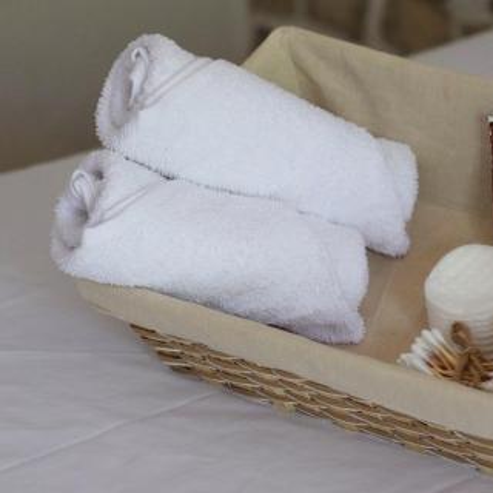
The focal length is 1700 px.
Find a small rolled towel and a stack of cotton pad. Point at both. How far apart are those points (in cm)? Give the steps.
Small rolled towel: at (253, 140), depth ≈ 109.8 cm
Stack of cotton pad: at (475, 295), depth ≈ 108.6 cm
Gap across the image ≈ 17.3 cm
Depth gap = 109.8 − 108.6 = 1.2 cm
Total distance = √(gap across the image² + depth gap²) = √(17.3² + 1.2²) = 17.3 cm
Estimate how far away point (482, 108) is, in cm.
117.4
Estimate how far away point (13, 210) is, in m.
1.273
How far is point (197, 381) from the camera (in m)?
1.087
